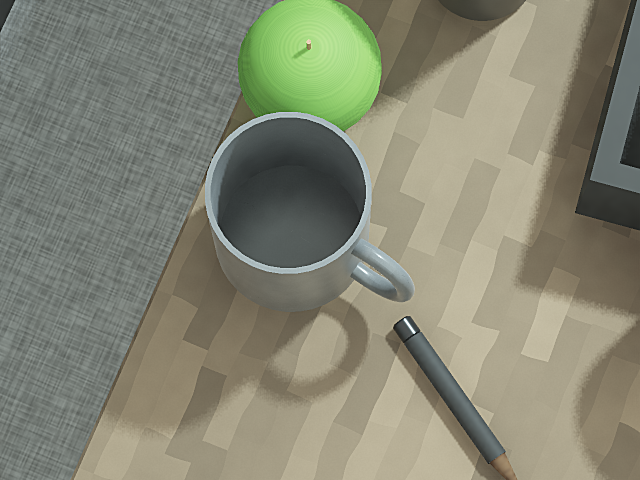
the marker @ (x=454, y=396) ↔ the mug @ (x=296, y=215) distance: 0.14 m
range the surface at (x=205, y=151) to the surface at (x=263, y=1): 0.15 m
estimated depth of the marker @ (x=454, y=396): 1.21 m
the mug @ (x=296, y=215) range from camera: 1.24 m
line length the surface at (x=439, y=376) to the surface at (x=219, y=159): 0.18 m
distance from the surface at (x=404, y=123) to the surface at (x=171, y=379): 0.20 m
